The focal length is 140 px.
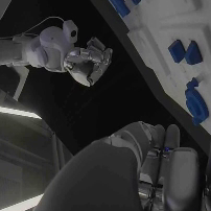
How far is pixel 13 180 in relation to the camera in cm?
235.4

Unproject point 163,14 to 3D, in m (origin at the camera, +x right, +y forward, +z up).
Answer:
(0.084, 0.201, 0.117)

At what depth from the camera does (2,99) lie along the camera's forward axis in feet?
9.316

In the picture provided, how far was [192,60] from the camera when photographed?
15.7cm

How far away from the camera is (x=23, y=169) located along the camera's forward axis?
101.27 inches

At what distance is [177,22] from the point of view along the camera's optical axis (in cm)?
17.7

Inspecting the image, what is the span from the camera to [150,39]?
0.302m

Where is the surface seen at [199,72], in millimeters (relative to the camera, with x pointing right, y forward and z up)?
(142, 194, 49)

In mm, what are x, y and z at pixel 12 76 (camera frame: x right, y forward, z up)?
(-1022, 1437, 313)

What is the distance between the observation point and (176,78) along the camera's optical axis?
0.998 feet

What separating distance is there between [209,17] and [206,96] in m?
0.129

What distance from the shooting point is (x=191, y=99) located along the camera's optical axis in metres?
0.248

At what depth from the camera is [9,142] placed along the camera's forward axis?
2696 mm
